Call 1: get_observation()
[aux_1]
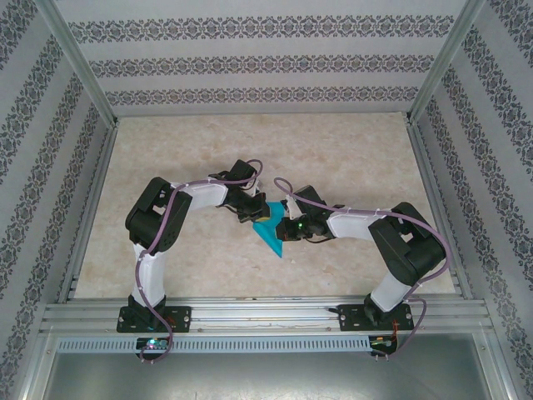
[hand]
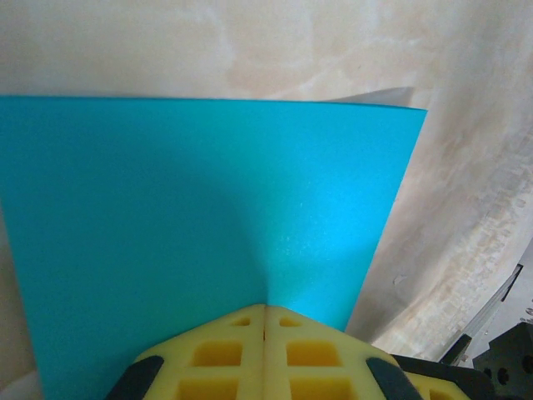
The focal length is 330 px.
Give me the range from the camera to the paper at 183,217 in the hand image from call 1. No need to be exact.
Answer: 62 mm
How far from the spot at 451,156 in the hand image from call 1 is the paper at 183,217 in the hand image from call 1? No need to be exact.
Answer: 123 mm
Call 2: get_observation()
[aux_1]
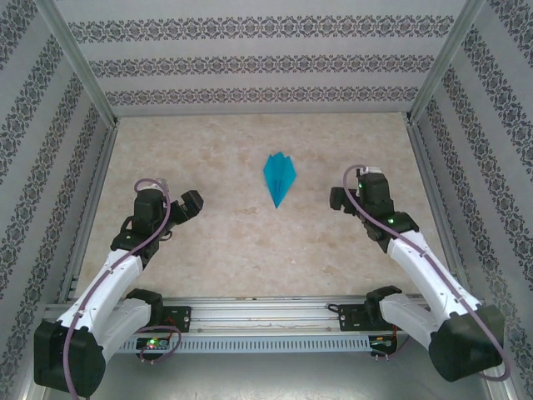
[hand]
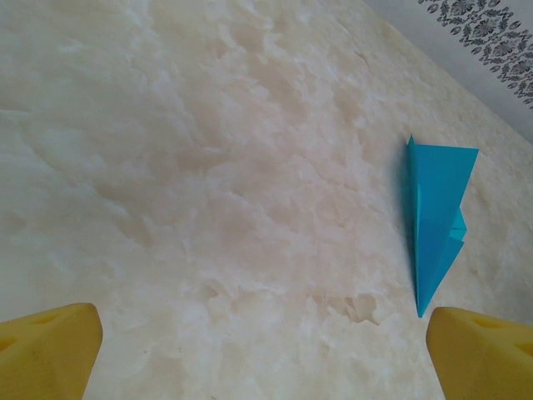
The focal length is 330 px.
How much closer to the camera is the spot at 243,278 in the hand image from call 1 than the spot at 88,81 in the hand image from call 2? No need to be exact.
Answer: 141 mm
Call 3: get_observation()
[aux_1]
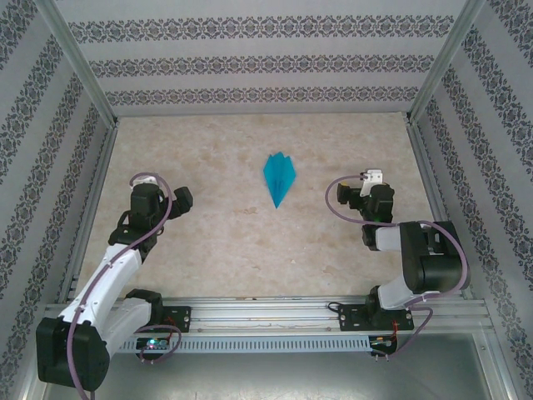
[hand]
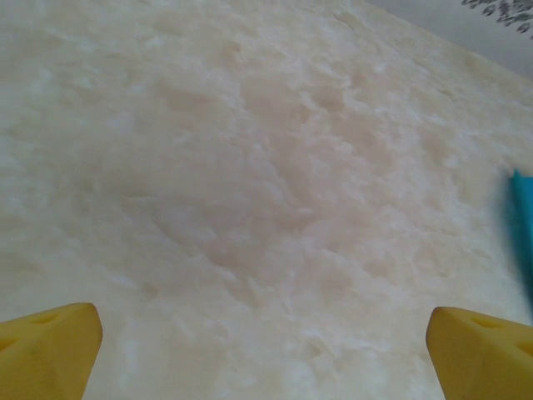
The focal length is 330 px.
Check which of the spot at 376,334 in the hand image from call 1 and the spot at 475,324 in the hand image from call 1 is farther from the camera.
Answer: the spot at 475,324 in the hand image from call 1
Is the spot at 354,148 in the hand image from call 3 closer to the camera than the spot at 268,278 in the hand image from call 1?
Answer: no
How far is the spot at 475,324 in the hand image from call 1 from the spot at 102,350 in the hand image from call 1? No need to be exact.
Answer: 555 mm
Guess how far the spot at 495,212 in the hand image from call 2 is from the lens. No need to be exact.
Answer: 498 mm
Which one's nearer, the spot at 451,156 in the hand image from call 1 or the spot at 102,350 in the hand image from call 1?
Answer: the spot at 102,350 in the hand image from call 1
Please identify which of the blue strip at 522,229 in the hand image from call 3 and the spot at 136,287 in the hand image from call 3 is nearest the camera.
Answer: the spot at 136,287 in the hand image from call 3
